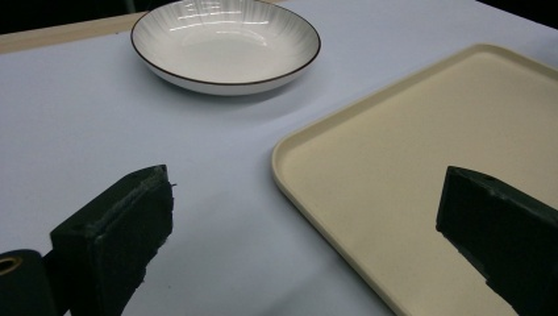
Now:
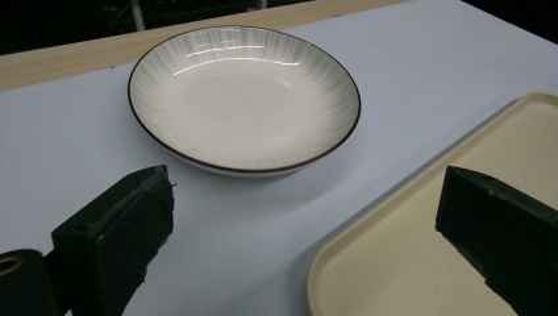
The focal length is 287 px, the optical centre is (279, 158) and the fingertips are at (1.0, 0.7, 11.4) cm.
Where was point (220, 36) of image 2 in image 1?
[205, 3]
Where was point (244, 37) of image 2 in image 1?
[226, 4]
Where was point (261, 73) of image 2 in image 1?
[241, 33]
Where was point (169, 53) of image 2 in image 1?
[163, 16]
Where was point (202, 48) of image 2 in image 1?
[190, 12]
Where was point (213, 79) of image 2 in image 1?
[201, 38]
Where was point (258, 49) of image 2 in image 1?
[239, 14]
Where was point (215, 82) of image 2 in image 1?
[202, 40]
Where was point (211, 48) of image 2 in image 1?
[198, 13]
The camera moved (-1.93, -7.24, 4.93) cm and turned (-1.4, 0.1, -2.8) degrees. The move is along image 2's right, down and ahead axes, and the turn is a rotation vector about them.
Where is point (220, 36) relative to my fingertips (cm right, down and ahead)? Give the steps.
Same point in image 1: (205, 3)
Lens distortion: small
Corrected for the turn = (205, 3) rotated by (1.4, -0.1, 2.8) degrees = (211, -10)
Shift in y = -10 - 36 = -46 px
Pixels from centre = -10 - 158 = -168 px
Depth = (focal length * move down - pixels from centre * move ahead) / shift = (287 * (-7.24) - (-168) * 4.93) / (-46) = (-2077.88 - (-828.24)) / (-46) = -1249.64 / (-46) = 27.2 cm
Right of the camera = (x - centre x) * depth / focal length = (220 - 279) * 27.2 / 287 = -5.6 cm
Down from the camera = (y - centre y) * depth / focal length = (36 - 158) * 27.2 / 287 = -11.6 cm
From the fingertips = (right, down, depth) - fingertips = (-5.6, -11.6, 27.2) - (1.0, 0.7, 11.4) = (-6.6, -12.3, 15.8) cm
Between the fingers? no
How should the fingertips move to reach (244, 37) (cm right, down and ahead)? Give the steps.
Same point in image 1: (226, 4)
Lens distortion: small
Corrected for the turn = (226, 4) rotated by (1.4, -0.1, 2.8) degrees = (233, -8)
Shift in y = -8 - 37 = -45 px
Pixels from centre = -8 - 158 = -166 px
Depth = (focal length * move down - pixels from centre * move ahead) / shift = (287 * (-7.24) - (-166) * 4.93) / (-45) = (-2077.88 - (-818.38)) / (-45) = -1259.5 / (-45) = 28.0 cm
Right of the camera = (x - centre x) * depth / focal length = (244 - 279) * 28.0 / 287 = -3.4 cm
Down from the camera = (y - centre y) * depth / focal length = (37 - 158) * 28.0 / 287 = -11.8 cm
From the fingertips = (right, down, depth) - fingertips = (-3.4, -11.8, 28.0) - (1.0, 0.7, 11.4) = (-4.4, -12.5, 16.6) cm
Between the fingers? no
